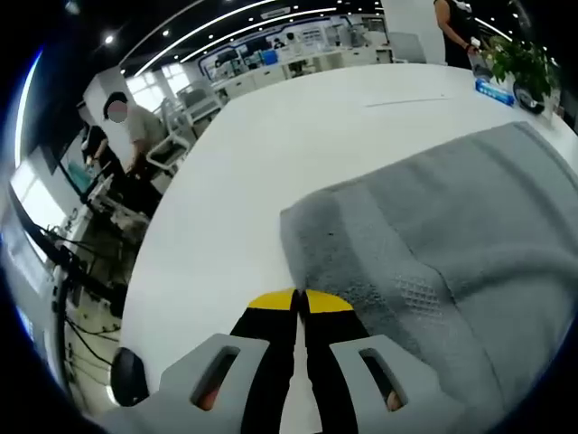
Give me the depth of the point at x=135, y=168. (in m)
1.137 metres
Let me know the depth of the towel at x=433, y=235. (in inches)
5.5 inches
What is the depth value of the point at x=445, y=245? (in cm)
13.0 centimetres
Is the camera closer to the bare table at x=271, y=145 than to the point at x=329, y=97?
yes
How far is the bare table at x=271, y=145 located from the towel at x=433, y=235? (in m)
0.304 metres
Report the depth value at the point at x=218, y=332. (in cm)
14.4 centimetres
